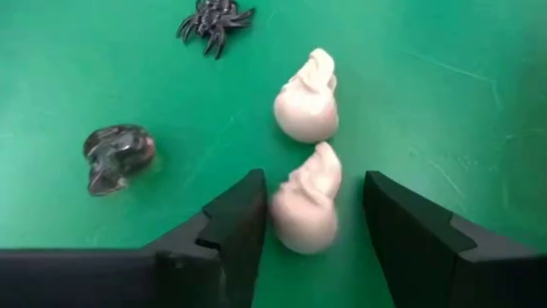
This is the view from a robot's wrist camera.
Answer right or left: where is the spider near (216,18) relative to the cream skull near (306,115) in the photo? left
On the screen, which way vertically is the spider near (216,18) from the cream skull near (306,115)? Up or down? up
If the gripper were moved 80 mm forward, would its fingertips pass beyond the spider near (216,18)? yes
